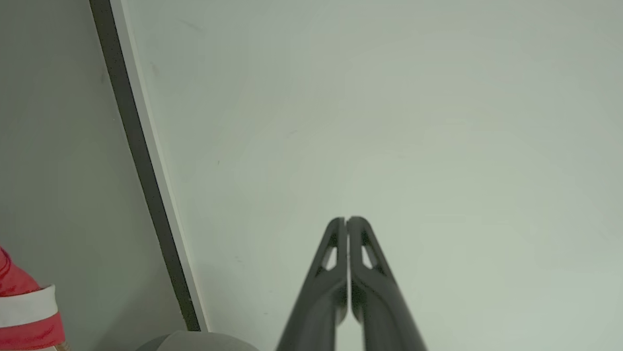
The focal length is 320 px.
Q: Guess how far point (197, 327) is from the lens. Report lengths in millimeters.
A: 971
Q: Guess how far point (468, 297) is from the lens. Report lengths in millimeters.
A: 839
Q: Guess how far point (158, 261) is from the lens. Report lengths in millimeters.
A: 875
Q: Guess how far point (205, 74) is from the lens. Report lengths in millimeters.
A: 695
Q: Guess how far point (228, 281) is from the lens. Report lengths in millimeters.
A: 908
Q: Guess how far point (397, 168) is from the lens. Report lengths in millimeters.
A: 726
